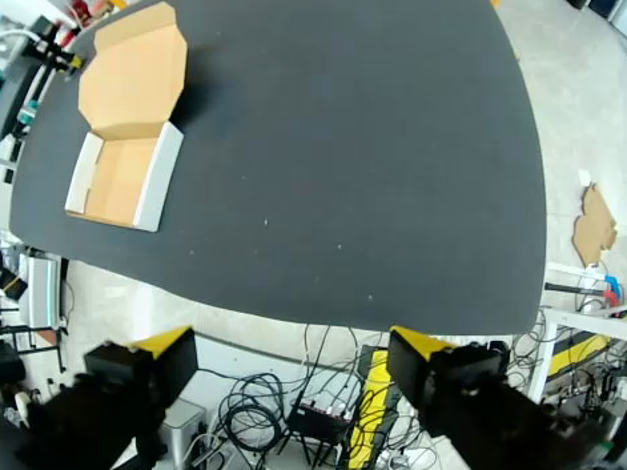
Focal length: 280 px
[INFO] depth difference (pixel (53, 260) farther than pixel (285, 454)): 414 mm.
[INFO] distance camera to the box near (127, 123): 317 mm.
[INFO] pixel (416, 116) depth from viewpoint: 299 mm.
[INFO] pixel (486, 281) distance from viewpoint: 266 mm.
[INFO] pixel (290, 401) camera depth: 897 mm.
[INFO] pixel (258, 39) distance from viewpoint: 350 mm.
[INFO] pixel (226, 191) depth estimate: 321 mm.
